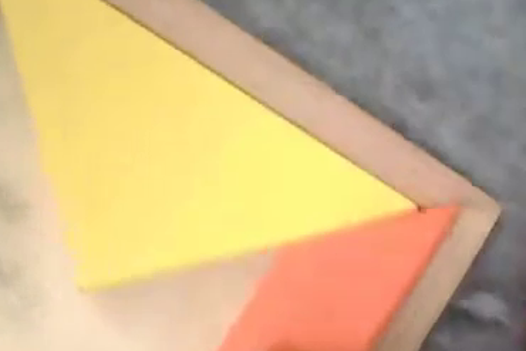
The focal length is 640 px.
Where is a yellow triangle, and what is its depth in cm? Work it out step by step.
Position in the image: (175, 174)
Edge pixels: (75, 258), (201, 66)
Size in the image = √((201 - 75)² + (258 - 66)²) = 230 px
Physical size ≈ 4.5 cm
Distance from the camera = focal length · physical size / size in the image = 640 · 4.5 / 230 = 12.5 cm
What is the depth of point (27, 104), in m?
0.129
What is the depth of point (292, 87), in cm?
12.8
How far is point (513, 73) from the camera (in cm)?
13.9
